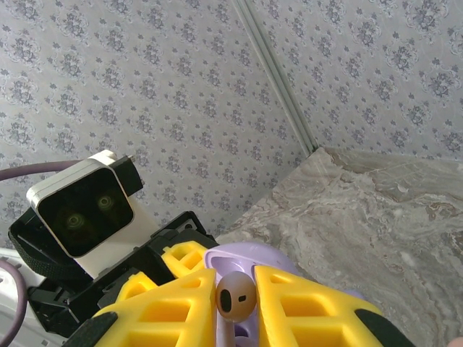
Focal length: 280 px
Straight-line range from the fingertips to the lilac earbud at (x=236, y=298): 0.6 inches.
